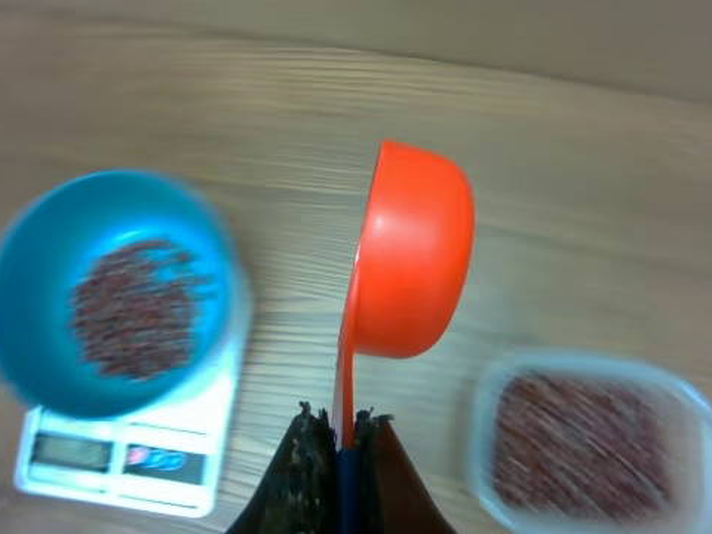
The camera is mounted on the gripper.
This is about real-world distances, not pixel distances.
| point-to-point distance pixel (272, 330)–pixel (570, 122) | 33.4 cm |
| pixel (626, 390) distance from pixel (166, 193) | 36.4 cm |
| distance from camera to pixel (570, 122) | 44.9 cm |
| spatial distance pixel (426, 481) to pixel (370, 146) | 29.2 cm |
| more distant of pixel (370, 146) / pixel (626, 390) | pixel (370, 146) |
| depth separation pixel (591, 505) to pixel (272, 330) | 7.5 cm |
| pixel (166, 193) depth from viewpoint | 34.3 cm |
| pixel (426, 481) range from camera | 37.4 cm |
